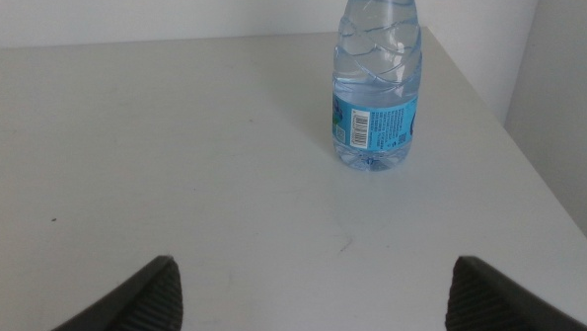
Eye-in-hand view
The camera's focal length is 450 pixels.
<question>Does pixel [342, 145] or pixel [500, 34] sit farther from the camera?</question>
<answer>Pixel [500, 34]</answer>
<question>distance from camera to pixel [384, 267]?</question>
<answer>~292 mm</answer>
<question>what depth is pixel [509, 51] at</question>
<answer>~650 mm</answer>
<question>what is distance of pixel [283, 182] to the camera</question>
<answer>~363 mm</answer>
